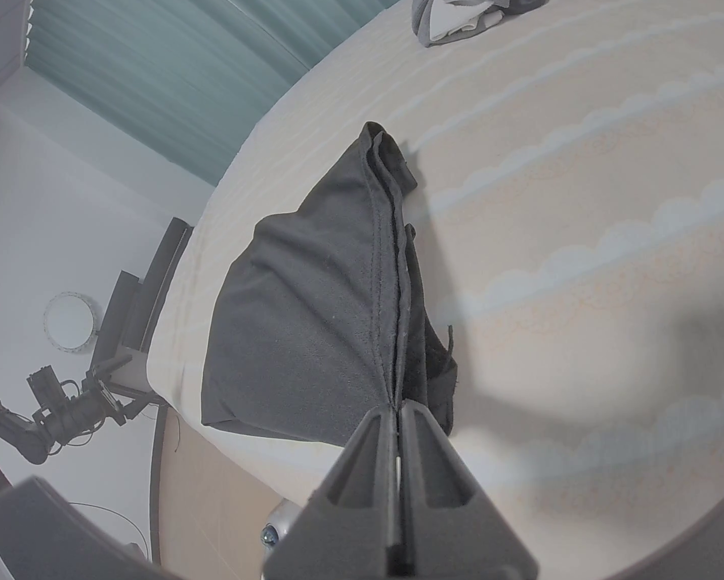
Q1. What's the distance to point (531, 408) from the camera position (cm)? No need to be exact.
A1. 9

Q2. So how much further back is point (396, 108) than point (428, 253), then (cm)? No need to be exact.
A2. 10

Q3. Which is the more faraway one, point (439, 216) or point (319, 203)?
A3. point (319, 203)

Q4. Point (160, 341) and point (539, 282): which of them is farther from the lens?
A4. point (160, 341)

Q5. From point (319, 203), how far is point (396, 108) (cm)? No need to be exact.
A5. 15

